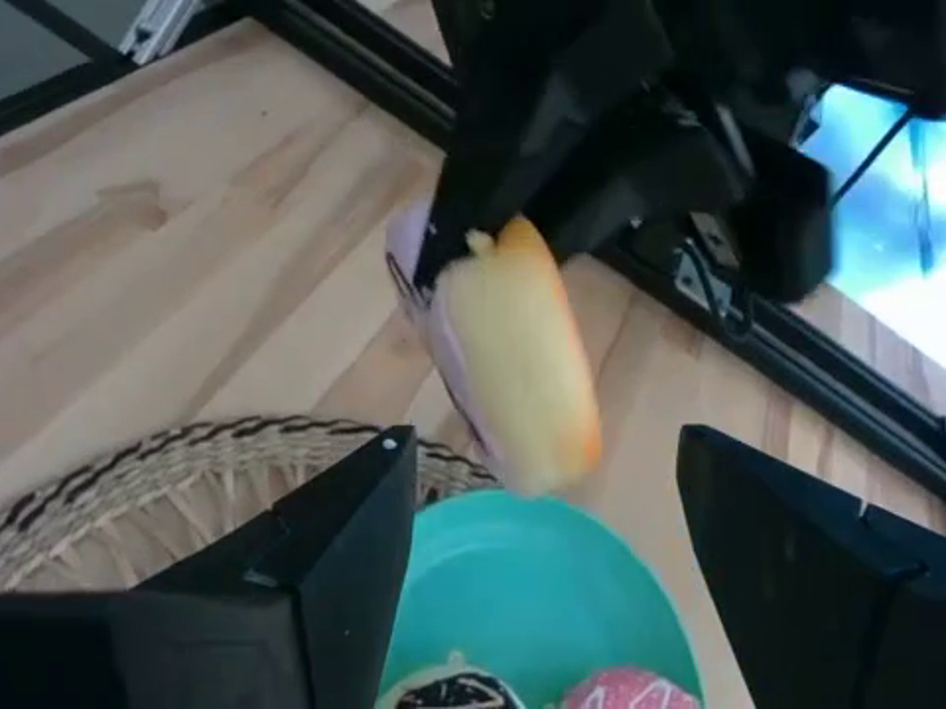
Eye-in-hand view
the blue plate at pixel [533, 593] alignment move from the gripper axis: right by 7 mm, then down by 191 mm
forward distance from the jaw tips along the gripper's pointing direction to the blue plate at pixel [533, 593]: 183 mm
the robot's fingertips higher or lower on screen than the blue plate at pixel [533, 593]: higher
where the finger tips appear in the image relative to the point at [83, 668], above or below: above
